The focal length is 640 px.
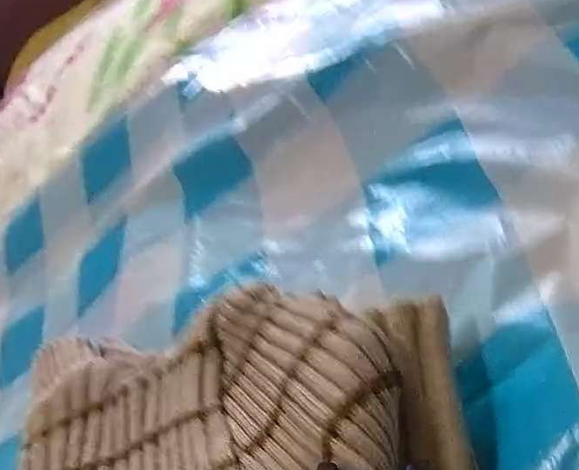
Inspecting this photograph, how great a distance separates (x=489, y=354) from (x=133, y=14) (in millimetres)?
847

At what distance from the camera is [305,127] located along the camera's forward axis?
0.338 metres

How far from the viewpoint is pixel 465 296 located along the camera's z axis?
215 millimetres

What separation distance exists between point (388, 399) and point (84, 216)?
15.79 inches

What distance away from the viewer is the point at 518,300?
0.199 m

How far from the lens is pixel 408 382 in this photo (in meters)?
0.154

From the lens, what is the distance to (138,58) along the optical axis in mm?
709

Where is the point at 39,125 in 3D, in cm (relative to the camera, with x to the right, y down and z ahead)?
(-35.0, -15.9, 86.1)

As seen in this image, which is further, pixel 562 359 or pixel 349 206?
pixel 349 206

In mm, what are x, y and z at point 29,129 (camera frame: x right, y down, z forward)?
(-379, -159, 893)

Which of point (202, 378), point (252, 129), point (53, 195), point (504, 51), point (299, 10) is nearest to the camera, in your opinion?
point (202, 378)

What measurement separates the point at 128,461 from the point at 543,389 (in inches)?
5.86

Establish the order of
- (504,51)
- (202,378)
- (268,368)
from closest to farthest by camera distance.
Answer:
(268,368), (202,378), (504,51)

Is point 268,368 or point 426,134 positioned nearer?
point 268,368

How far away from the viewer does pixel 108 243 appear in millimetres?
446

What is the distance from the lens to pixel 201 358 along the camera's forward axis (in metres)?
0.224

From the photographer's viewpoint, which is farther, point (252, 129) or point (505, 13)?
point (252, 129)

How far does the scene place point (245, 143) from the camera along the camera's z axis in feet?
1.210

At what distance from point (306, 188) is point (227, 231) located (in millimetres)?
53

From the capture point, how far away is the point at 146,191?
43.8 centimetres

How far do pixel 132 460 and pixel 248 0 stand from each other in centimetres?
39.5

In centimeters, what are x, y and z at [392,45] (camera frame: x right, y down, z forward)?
(4.8, -9.3, 30.8)

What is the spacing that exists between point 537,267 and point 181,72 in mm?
362
